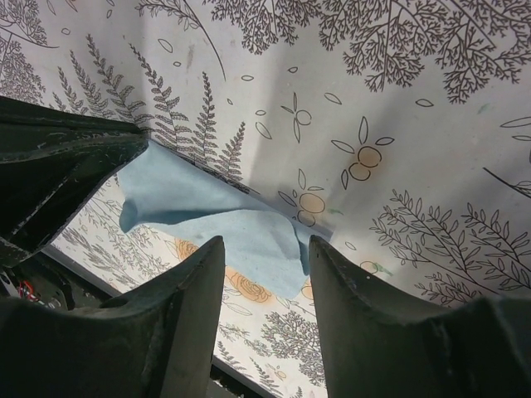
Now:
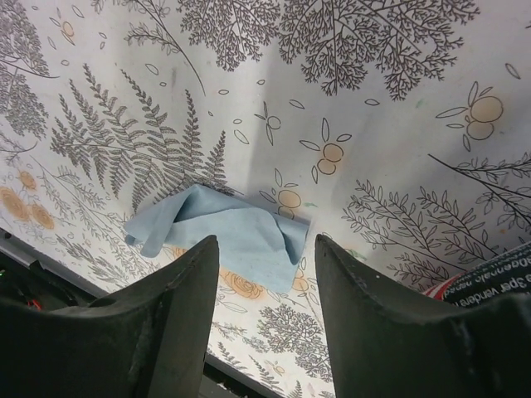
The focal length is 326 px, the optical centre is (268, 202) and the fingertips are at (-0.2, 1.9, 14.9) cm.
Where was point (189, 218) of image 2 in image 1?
[196, 216]
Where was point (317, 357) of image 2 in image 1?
[322, 367]
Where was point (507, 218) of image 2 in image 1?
out of view
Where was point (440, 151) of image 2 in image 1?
[499, 165]
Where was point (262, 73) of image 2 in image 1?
[295, 59]
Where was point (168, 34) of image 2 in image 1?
[187, 5]
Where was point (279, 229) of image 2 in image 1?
[296, 237]
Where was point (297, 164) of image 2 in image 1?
[325, 166]
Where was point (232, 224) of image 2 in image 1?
[243, 224]
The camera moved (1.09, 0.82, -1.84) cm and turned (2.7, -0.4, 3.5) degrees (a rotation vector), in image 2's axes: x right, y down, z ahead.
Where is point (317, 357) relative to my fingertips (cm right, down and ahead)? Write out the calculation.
Match in image 1: (322, 367)
Lens distortion: small
Corrected for the turn = (322, 367) rotated by (-2.7, 0.4, -3.5) degrees = (336, 383)
Disparity in y = 383 − 357 = 26 px
Pixels from centre = 383 − 202 = 181 px
Depth = (focal length × move down − pixels from centre × move ahead) ÷ disparity = (326 × 0.82 − 181 × (-1.84)) ÷ 26 = (267.32 − (-333.04)) ÷ 26 = 600.36 ÷ 26 = 23.1 cm
Right of the camera = (x − centre x) × depth ÷ focal length = (317 − 268) × 23.1 ÷ 326 = 3.5 cm
Down from the camera = (y − centre y) × depth ÷ focal length = (357 − 202) × 23.1 ÷ 326 = 11.0 cm
From the fingertips = (right, down, depth) − fingertips = (3.5, 11.0, 23.1) − (-0.2, 1.9, 14.9) = (3.7, 9.1, 8.2) cm
Would the fingertips close on that exact spot? no
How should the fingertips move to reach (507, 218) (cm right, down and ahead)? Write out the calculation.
Match in image 1: out of view, so can't triangulate
Estimated depth ≈ 13.3 cm
Right of the camera ≈ 9.9 cm
Down from the camera ≈ 0.7 cm
From the fingertips = (right, down, depth) − fingertips = (9.9, 0.7, 13.3) − (-0.2, 1.9, 14.9) = (10.1, -1.2, -1.6) cm
Would the fingertips close on that exact spot? no
